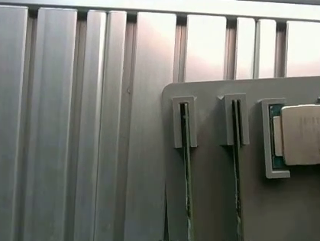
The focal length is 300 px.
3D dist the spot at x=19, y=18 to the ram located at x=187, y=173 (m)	0.18
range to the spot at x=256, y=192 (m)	0.22
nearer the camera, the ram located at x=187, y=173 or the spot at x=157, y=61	ram located at x=187, y=173
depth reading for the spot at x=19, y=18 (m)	0.25
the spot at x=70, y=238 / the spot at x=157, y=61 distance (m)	0.15
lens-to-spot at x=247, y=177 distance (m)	0.22
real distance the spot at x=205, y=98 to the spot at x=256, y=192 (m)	0.08
